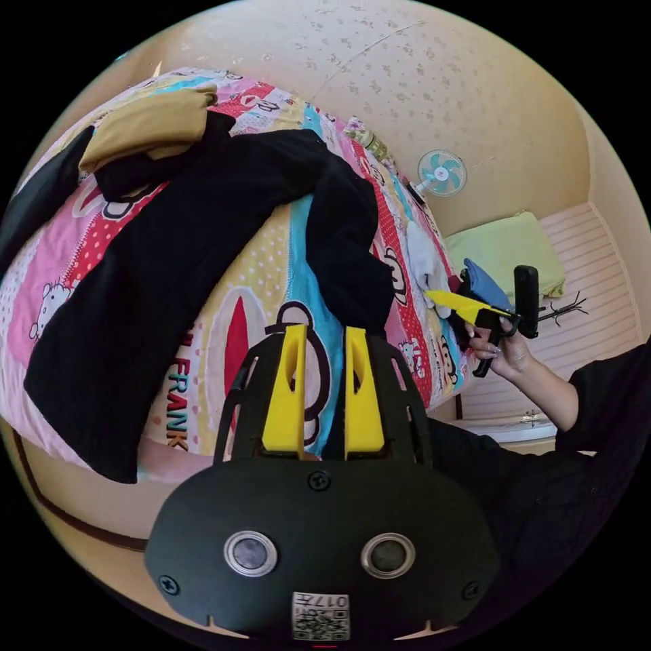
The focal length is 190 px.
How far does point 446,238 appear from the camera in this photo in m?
2.022

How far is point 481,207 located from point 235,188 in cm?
249.3

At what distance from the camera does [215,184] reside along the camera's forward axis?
0.216 m

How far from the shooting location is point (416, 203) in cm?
117.2

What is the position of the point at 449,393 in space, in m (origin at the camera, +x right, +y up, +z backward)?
(0.457, -0.232, -0.618)

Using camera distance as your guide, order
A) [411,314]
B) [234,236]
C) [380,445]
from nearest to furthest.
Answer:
[380,445] < [234,236] < [411,314]

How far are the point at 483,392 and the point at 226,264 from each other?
2962 millimetres

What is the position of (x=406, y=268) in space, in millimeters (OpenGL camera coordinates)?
(283, 228, -639)

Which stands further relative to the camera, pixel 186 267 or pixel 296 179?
pixel 296 179

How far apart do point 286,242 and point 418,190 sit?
1.608m

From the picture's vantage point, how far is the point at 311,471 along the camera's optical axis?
0.158 feet

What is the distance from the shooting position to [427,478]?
0.045 metres

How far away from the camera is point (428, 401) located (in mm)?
494

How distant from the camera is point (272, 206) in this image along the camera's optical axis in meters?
0.288

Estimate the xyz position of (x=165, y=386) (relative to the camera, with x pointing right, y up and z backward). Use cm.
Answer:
(-17.6, -5.9, -15.6)

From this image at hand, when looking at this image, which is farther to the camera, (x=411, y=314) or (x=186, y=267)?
(x=411, y=314)

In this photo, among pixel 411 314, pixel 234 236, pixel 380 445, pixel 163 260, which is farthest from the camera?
pixel 411 314

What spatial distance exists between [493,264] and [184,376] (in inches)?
102.58

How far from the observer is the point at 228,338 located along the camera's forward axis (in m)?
0.218

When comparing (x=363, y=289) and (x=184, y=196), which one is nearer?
(x=184, y=196)

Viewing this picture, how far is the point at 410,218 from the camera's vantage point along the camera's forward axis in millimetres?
922

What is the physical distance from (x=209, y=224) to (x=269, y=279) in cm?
12.4

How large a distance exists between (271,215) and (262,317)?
0.205 metres
